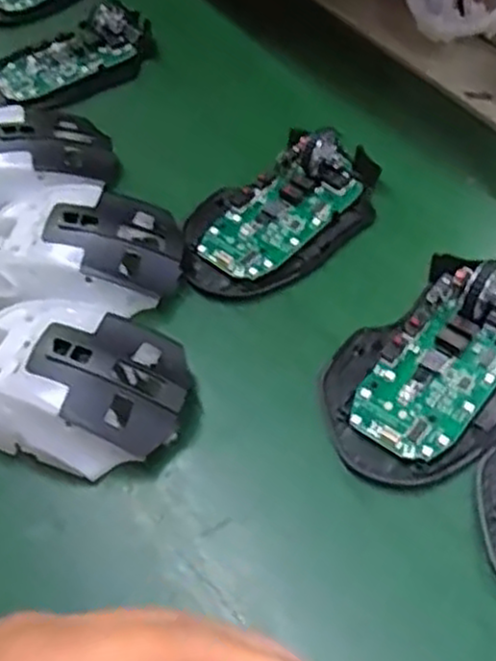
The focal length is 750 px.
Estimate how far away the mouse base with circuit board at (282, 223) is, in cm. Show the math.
Endpoints: (193, 287), (364, 149)
Real size ≈ 10.9 cm
Size in the image = √((364 - 193)² + (287 - 149)²) = 220 px
Depth = focal length × real size / size in the image = 750 × 10.9 / 220 = 37.2 cm
